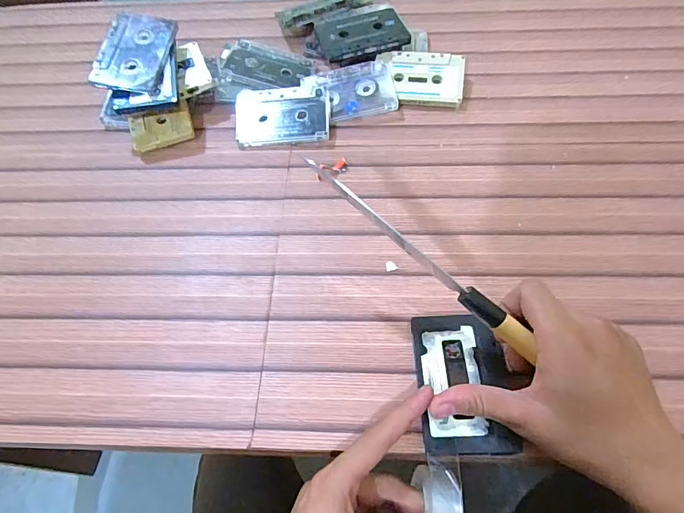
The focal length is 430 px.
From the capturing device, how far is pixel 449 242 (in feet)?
1.253

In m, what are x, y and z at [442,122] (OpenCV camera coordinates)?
(0.108, -0.145, 0.461)

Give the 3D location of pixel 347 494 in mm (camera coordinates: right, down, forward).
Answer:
(3, 143, 255)

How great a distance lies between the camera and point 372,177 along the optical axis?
1.400ft

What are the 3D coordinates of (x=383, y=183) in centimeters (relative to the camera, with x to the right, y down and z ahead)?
(4.1, -7.2, 42.2)

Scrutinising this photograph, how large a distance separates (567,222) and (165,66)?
43.2 cm

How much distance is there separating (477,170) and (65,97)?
0.518 metres

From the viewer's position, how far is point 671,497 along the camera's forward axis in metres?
0.228

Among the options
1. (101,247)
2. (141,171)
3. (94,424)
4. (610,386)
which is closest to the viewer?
(610,386)

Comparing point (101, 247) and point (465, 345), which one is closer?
point (465, 345)

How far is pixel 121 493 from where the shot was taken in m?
0.918

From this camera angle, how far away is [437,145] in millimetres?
445

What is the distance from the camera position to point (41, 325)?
367 millimetres

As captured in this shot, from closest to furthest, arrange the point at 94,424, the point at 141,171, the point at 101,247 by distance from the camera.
1. the point at 94,424
2. the point at 101,247
3. the point at 141,171

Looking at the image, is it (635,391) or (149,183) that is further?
(149,183)

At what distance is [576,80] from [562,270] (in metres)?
0.258

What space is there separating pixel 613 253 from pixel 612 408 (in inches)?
6.89

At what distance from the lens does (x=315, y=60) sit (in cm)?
52.1

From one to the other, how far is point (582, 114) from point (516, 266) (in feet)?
0.684

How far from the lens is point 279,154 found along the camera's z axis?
451mm

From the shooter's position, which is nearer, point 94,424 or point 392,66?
point 94,424

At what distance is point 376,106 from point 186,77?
0.689ft

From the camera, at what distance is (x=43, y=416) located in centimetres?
32.1
